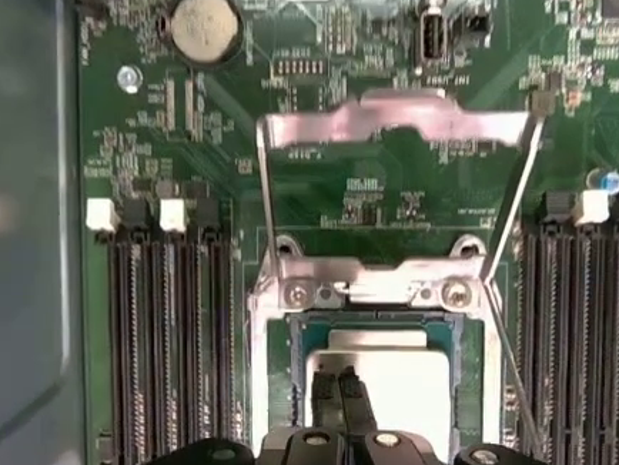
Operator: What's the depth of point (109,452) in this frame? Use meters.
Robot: I'd say 0.181 m.
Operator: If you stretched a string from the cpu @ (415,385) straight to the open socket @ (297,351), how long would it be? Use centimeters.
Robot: Just about 3.7 cm.
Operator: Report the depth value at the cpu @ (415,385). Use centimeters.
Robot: 16.9 cm.
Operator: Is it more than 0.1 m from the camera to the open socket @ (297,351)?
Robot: Yep.
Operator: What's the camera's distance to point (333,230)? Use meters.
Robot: 0.174 m.
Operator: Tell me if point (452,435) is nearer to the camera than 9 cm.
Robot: Nope.
